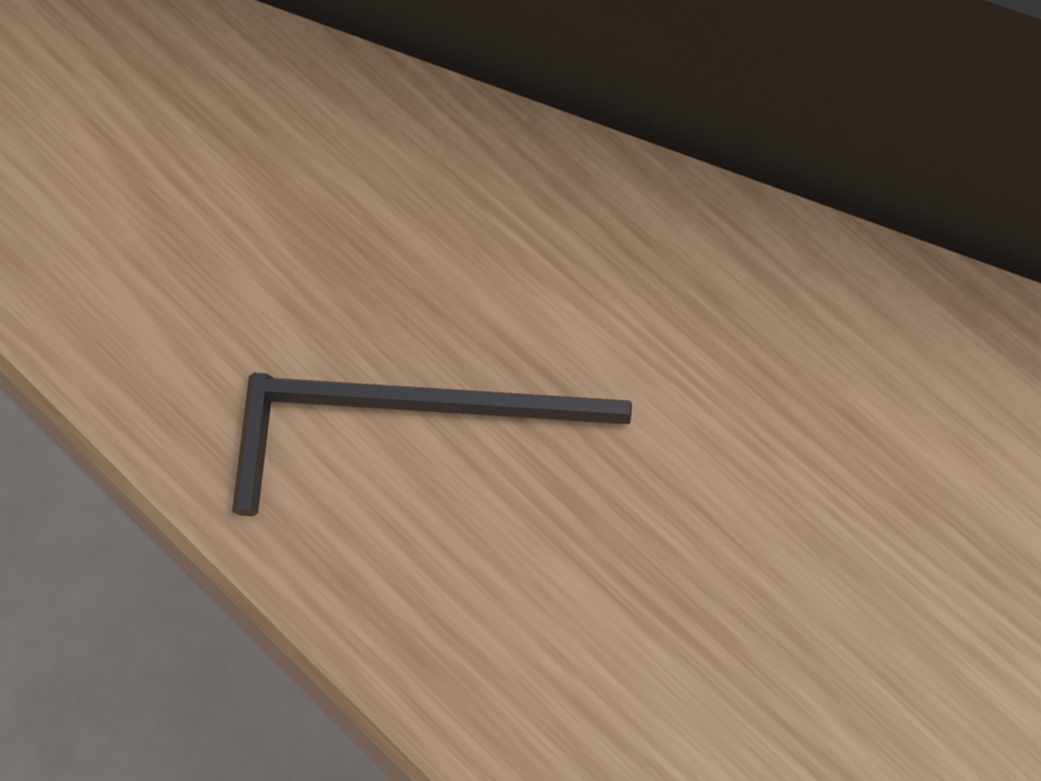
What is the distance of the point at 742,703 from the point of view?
31.7 centimetres

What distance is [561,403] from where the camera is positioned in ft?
1.09

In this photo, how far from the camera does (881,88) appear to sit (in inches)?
12.24

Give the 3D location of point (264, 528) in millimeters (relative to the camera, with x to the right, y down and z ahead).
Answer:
(-44, 24, 326)

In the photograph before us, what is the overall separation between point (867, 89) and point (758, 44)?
19mm

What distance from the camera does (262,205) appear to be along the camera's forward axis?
350 millimetres

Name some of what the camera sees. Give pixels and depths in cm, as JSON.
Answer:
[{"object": "hex key", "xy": [392, 399], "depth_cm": 33.2}]

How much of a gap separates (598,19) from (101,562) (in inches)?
29.66

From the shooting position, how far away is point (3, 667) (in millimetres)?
1000

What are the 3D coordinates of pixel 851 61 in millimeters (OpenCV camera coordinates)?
(54, -54, 308)

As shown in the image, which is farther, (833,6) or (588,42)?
(588,42)

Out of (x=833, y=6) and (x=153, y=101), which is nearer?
(x=833, y=6)

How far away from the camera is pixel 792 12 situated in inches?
11.89

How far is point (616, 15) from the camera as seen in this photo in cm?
32.2

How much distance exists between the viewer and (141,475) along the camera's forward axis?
0.33 metres

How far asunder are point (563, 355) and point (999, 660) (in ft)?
0.30

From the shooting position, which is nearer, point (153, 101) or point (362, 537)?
point (362, 537)

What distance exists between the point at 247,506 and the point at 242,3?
0.10 meters
